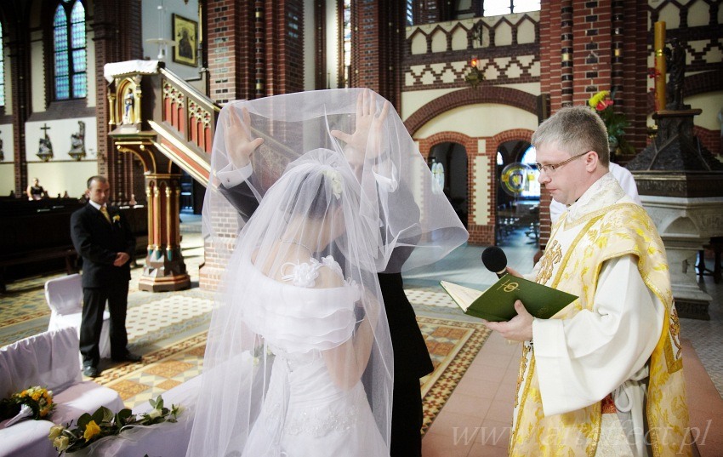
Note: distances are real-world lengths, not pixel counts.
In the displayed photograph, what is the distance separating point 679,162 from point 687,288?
1467 mm

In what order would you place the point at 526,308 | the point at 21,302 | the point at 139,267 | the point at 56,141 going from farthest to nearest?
the point at 56,141 > the point at 139,267 > the point at 21,302 > the point at 526,308

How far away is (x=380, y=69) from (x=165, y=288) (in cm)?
818

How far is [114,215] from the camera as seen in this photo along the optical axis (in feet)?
17.3

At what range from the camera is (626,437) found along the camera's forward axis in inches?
68.9

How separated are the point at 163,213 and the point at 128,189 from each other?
8.73 meters

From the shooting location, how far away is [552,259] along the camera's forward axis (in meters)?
2.05

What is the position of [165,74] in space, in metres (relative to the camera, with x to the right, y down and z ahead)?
(-2.96, -2.32, 7.77)

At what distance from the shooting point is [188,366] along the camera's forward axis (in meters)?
4.93

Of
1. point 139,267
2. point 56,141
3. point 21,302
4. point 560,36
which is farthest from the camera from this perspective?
point 56,141

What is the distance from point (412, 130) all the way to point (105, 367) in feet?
34.8

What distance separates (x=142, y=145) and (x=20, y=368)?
544cm

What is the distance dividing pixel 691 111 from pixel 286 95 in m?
5.28

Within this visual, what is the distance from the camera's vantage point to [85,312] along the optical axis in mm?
4801

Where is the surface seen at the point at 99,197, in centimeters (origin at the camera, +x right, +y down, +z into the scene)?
(-251, -30, 495)

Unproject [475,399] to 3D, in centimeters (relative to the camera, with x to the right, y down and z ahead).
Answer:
(88, 132, 398)

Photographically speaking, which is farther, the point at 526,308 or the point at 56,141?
the point at 56,141

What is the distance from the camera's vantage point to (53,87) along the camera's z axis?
17.7m

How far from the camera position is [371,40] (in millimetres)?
13406

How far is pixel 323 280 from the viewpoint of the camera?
1.82 metres

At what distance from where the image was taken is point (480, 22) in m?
13.2

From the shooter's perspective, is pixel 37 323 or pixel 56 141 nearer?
pixel 37 323

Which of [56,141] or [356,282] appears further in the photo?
[56,141]
